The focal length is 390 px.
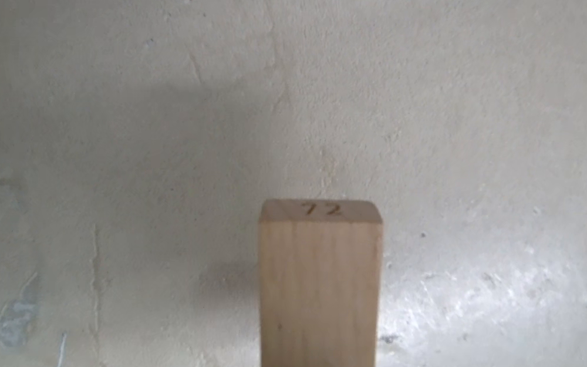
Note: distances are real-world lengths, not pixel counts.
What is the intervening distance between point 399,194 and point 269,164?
0.046 metres

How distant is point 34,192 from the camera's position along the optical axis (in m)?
0.141

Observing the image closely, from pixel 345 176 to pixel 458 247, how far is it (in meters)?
0.047

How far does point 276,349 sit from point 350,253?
0.025 m

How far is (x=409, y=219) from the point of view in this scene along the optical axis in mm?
137

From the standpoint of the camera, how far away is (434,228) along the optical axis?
13.7cm

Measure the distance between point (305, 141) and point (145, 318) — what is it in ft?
0.270

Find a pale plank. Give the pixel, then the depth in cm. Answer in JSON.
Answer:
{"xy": [320, 315], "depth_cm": 8.0}

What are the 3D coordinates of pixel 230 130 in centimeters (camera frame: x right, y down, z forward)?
(-2.1, -1.7, 13.6)

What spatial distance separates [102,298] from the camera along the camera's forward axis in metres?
0.145

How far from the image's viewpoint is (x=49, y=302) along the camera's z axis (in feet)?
0.479

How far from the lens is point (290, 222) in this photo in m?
0.076

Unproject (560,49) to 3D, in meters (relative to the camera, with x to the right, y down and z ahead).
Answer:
(0.091, -0.043, 0.128)

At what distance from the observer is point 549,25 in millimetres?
127

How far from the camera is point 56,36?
13.4 cm
